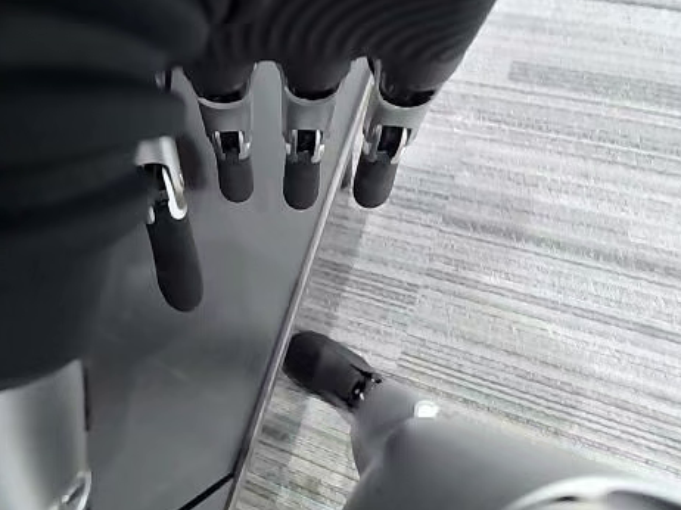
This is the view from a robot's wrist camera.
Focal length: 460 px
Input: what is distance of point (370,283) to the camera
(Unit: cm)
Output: 60.0 centimeters
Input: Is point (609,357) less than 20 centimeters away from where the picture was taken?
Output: no
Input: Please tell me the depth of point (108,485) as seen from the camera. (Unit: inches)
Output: 6.6 inches
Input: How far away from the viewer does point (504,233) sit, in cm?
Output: 60.8 centimeters
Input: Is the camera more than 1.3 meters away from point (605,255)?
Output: no
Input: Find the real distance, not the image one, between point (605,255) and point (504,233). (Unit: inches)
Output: 4.3 inches
